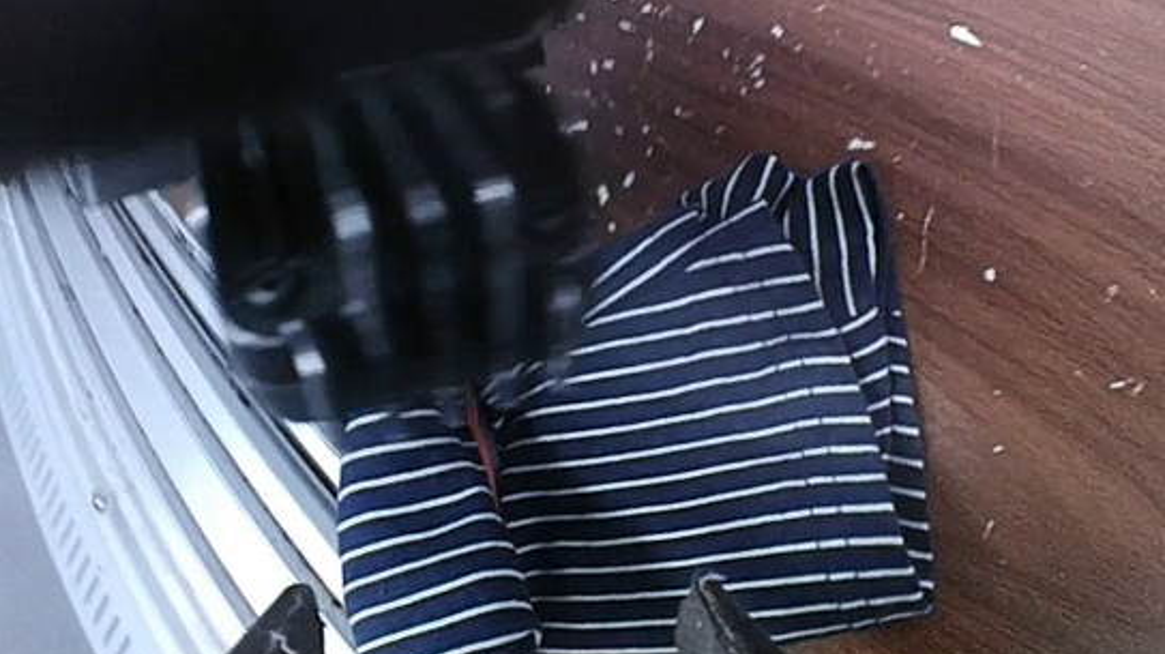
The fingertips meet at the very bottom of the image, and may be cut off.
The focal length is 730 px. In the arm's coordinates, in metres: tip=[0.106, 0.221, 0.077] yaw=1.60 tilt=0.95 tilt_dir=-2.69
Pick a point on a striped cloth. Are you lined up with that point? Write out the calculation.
Striped cloth: pixel (728, 434)
Going straight down, the gripper lands at: (647, 587)
Offset right in the image ≈ 0.019 m
Offset up in the image ≈ 0.032 m
Image right, in the arm's axes = (cos(yaw), sin(yaw)) = (cos(1.60), sin(1.60)) = (-0.029, 1.000)
Image up, in the arm's axes = (-sin(yaw), cos(yaw)) = (-1.000, -0.029)
Move = offset right × image right + offset up × image up = 0.019 × (-0.029, 1.000) + 0.032 × (-1.000, -0.029) = (-0.033, 0.018) m
Goal = tip + move = (0.106, 0.221) + (-0.033, 0.018) = (0.073, 0.239) m
Distance to move = √((-0.033)² + 0.018²) = 0.038 m
Lined up (within 0.02 m)? 0.038 ≥ 0.02, so no
